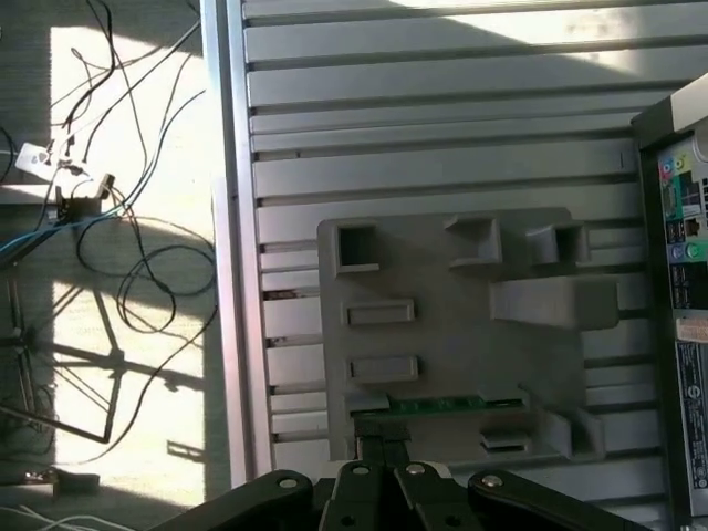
Question: How far off is the grey holder at (443,278) from whoever took this picture in millimeters? Leave out the unit.
Answer: 366

Question: How far off is the spot at pixel (133,276) from whoever took this picture in millimeters? Leave out the unit.
Answer: 1189

Question: How far off is the spot at pixel (523,385) from whoever took this picture in millimeters? Leave out the unit.
Answer: 365

Question: How far off is the spot at pixel (34,346) from whoever took this picture in millimeters? Leave out the unit.
Answer: 1169

Question: How far off is the spot at pixel (152,430) from whoever took this picture in millimeters? Leave out the unit.
Answer: 1175

Question: How far off is the spot at pixel (183,483) from whoever took this picture in millimeters? Leave out the unit.
Answer: 1173

Question: Tell me the distance from the viewpoint to the spot at pixel (595,403). [millimeters] Leave out the unit.
Answer: 372

Question: How far away does the spot at pixel (124,283) sit from the point where this was shot in millimeters? Leave out the unit.
Answer: 1187

